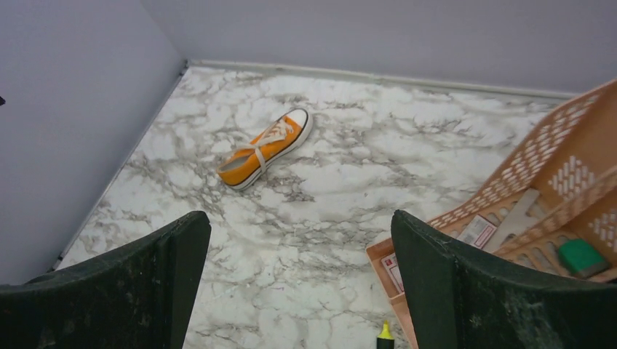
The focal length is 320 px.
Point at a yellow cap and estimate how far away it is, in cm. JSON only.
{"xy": [384, 334], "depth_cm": 50.0}
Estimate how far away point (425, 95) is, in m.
0.711
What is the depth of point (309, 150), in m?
0.719
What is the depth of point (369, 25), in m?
0.663
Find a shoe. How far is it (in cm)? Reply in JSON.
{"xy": [284, 136], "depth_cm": 69.2}
